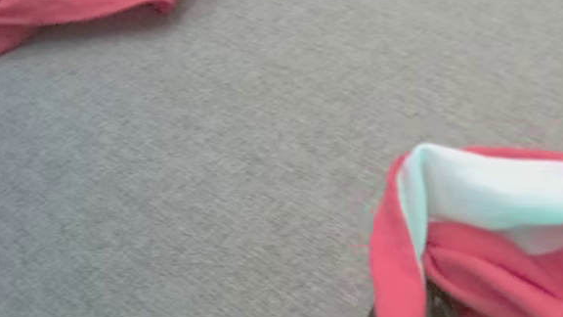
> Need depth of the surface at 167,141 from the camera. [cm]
about 19.3 centimeters
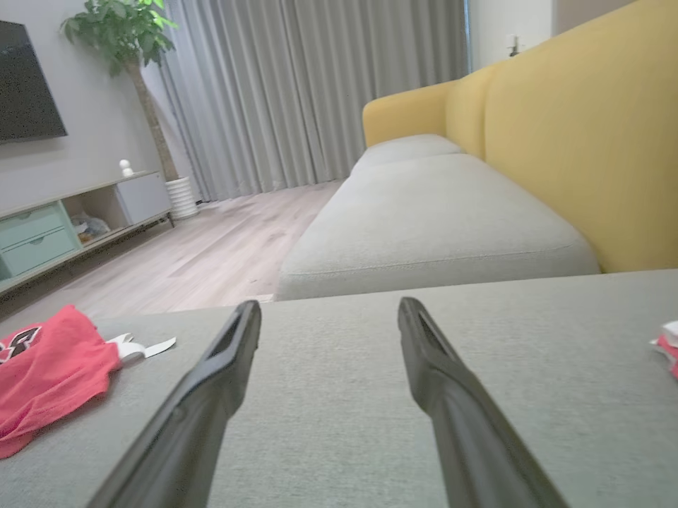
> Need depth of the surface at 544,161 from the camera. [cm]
about 83.7 centimeters
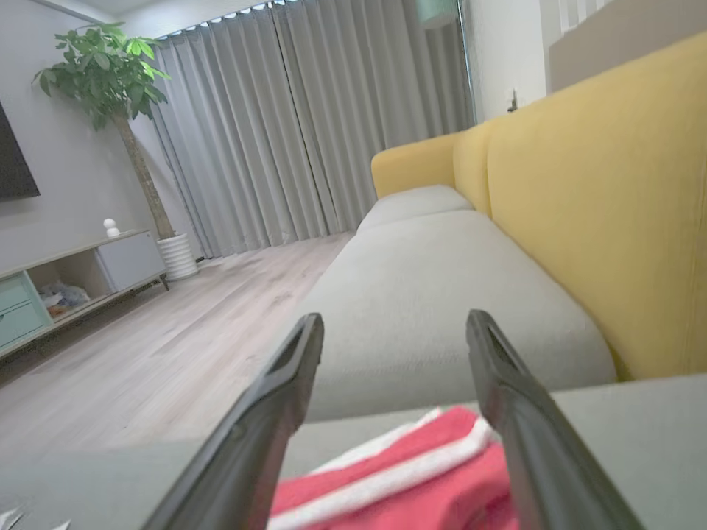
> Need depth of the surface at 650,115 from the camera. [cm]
about 39.7 centimeters
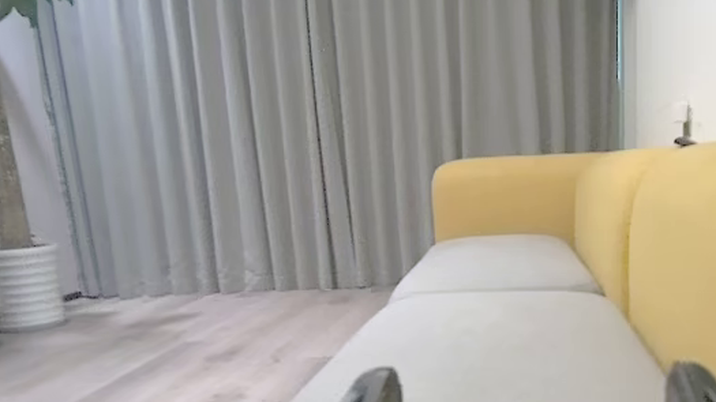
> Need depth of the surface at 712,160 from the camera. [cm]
about 96.7 centimeters
